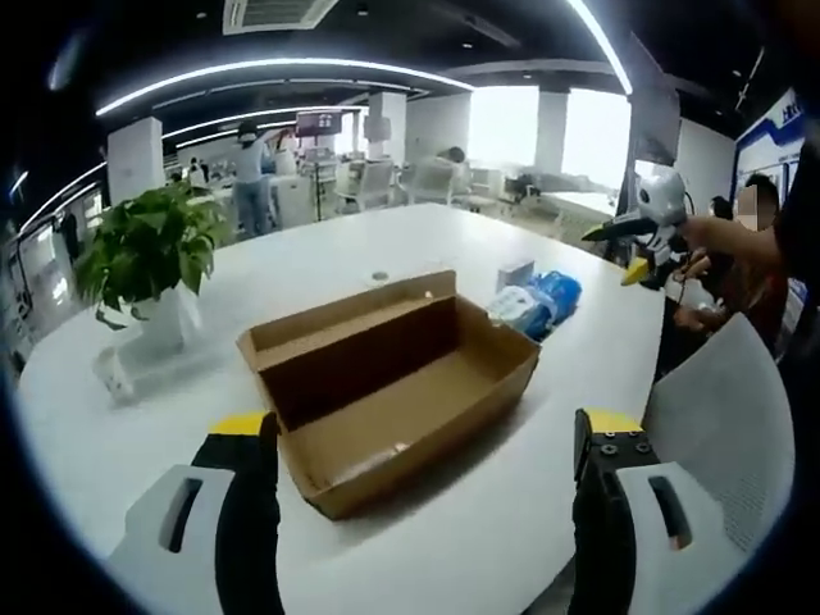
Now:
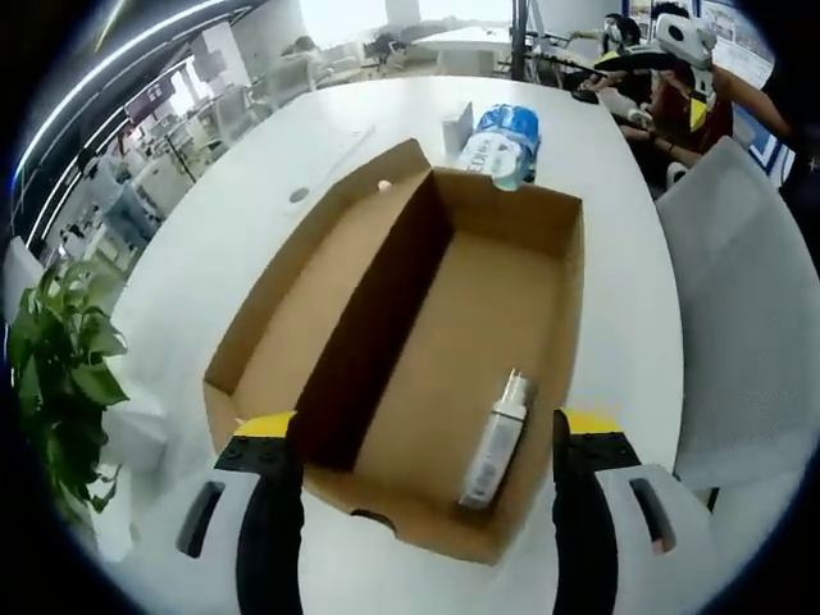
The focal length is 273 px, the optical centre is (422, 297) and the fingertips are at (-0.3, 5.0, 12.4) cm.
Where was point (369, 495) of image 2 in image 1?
[290, 450]
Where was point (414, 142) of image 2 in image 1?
[453, 273]
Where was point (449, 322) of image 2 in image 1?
[409, 394]
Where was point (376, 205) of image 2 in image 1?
[415, 304]
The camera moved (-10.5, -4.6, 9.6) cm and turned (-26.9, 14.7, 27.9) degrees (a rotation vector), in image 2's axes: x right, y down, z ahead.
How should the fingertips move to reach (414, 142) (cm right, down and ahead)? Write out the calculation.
In image 1: (453, 273)
Lens distortion: significant, but it mostly cancels in the depth
Corrected for the turn = (453, 273) rotated by (26.9, -14.7, -27.9) degrees = (330, 135)
Disparity in x = 330 - 414 = -84 px
Pixels from centre = 330 - 422 = -92 px
Depth = (focal length * move right - pixels from centre * move ahead) / disparity = (273 * (-10.5) - (-92) * 9.6) / (-84) = (-2866.5 - (-883.2)) / (-84) = -1983.3 / (-84) = 23.6 cm
Right of the camera: about -0.7 cm
Down from the camera: about -15.1 cm
From the fingertips = (right, down, depth) - fingertips = (-0.7, -15.1, 23.6) - (-0.3, 5.0, 12.4) = (-0.4, -20.1, 11.2) cm
Between the fingers? no
